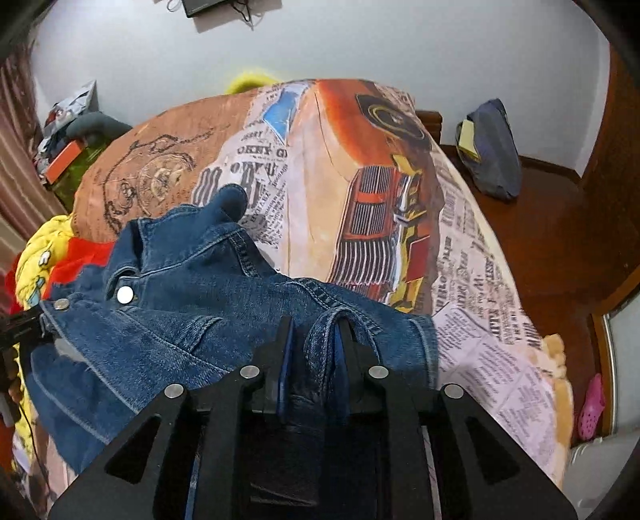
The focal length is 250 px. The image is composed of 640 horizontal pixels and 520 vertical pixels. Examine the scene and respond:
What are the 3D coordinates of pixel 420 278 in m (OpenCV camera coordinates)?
(0.099, 0.012, 0.211)

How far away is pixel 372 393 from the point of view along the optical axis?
2.76 inches

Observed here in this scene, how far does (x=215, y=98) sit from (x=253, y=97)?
0.103m

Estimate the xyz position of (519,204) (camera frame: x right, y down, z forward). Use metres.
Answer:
(0.994, -0.290, 0.848)

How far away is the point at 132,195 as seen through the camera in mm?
360

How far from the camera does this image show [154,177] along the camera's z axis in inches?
14.41

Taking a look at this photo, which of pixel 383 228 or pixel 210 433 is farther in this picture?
pixel 383 228

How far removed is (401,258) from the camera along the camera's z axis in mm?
226

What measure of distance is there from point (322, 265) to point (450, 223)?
0.157 meters

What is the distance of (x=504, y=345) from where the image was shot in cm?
14.0

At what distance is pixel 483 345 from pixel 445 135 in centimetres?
127.1

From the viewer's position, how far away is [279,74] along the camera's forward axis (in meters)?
0.879

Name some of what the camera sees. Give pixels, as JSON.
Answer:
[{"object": "shiny metal button", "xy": [125, 295]}, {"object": "floor", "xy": [560, 223]}]

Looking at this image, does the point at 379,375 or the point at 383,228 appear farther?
the point at 383,228

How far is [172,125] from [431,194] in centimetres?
51.2

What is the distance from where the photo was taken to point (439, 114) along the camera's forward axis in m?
0.454

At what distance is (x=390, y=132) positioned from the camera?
335 mm

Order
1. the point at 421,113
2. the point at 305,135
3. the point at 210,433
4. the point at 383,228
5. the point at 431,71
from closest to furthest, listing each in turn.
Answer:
1. the point at 210,433
2. the point at 383,228
3. the point at 305,135
4. the point at 421,113
5. the point at 431,71
